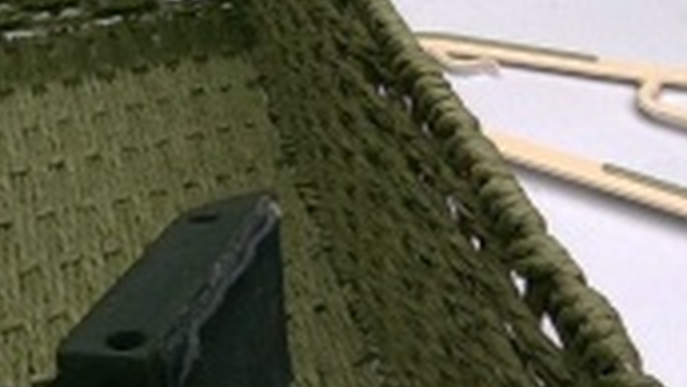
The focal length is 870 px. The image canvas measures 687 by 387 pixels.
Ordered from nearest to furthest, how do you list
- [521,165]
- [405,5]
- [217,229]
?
1. [217,229]
2. [521,165]
3. [405,5]

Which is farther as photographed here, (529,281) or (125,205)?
(125,205)

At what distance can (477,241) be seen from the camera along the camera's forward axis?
0.513 feet

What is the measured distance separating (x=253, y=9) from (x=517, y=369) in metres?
0.24

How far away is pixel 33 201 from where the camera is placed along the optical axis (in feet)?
1.05

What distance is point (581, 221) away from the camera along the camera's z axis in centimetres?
30.4

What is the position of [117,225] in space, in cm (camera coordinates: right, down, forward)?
(-7.4, 1.1, 30.8)

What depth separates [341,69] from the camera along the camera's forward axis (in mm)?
223

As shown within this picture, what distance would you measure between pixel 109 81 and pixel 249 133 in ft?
0.22

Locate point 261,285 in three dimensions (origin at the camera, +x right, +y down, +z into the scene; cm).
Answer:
(-0.8, 1.0, 9.7)

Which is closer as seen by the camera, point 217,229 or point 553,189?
point 217,229

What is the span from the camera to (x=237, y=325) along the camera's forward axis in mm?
89

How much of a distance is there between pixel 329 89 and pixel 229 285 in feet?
0.52

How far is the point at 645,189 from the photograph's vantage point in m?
0.31

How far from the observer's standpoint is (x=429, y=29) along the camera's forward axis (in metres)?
0.40

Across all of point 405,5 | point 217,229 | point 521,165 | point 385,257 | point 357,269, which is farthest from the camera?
point 405,5

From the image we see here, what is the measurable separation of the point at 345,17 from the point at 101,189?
0.486 feet

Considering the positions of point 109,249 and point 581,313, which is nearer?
point 581,313

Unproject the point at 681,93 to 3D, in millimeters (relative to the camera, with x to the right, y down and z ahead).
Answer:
(146, -44, 362)

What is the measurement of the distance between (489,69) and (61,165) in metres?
0.17

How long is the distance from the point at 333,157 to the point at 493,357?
11.1 centimetres

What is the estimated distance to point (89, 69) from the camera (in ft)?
1.24

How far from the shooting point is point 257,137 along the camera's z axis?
1.126 feet
